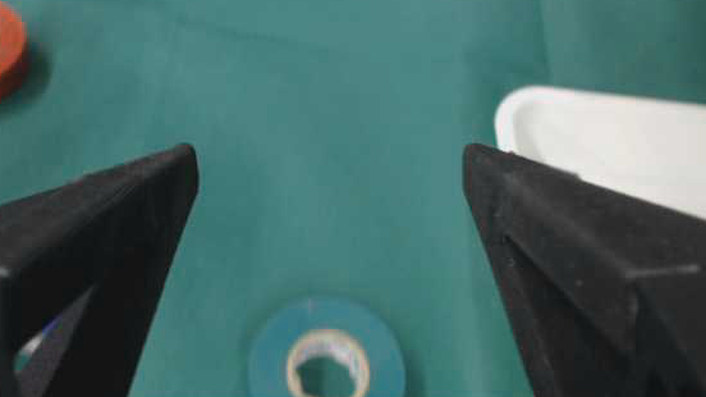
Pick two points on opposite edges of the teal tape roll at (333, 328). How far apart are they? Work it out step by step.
Real size ~ 6.9 cm
Opposite edges: (251, 351), (399, 351)
Size in the image = 399 - 251 = 148 px
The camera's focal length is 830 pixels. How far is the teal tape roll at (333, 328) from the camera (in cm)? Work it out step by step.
Depth = focal length * real size / size in the image = 830 * 6.9 / 148 = 38.7 cm
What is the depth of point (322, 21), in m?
0.526
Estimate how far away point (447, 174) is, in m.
0.464
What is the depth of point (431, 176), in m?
0.462
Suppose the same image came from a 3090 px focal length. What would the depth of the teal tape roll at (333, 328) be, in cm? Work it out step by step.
Depth = focal length * real size / size in the image = 3090 * 6.9 / 148 = 144.1 cm
